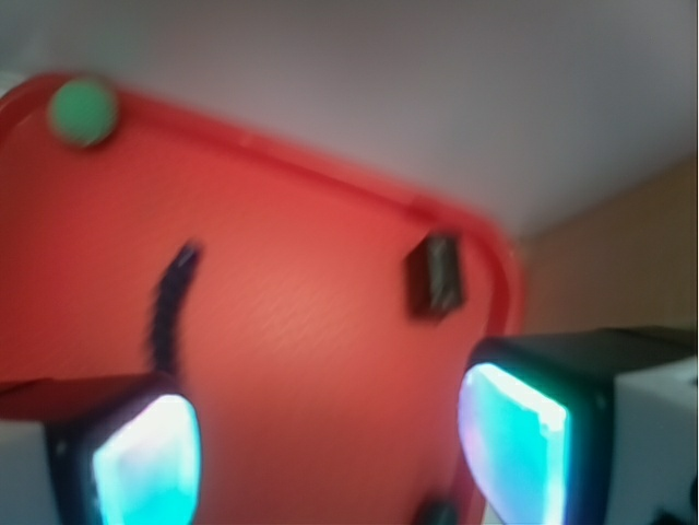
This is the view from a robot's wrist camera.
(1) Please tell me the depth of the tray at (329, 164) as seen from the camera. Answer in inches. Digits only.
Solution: 10.4
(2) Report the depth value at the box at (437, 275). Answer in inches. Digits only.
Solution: 9.3
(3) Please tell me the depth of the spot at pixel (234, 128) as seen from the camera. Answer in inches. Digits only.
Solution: 10.2
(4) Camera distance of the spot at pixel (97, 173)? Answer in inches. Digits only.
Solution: 9.5
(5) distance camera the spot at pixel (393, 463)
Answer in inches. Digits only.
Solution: 9.0
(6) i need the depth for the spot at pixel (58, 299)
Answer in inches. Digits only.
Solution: 8.7
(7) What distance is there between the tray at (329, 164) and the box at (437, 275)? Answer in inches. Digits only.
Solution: 4.4
